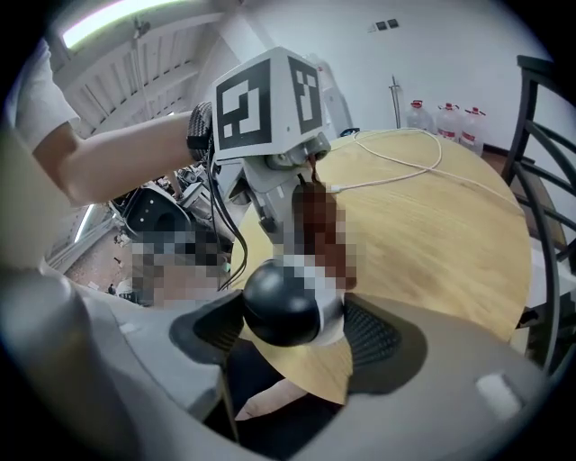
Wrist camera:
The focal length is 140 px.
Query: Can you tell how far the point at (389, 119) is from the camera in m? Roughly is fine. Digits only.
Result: 1.07
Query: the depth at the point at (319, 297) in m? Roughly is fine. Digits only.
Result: 0.09
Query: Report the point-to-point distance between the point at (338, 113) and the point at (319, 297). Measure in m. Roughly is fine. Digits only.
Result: 1.90
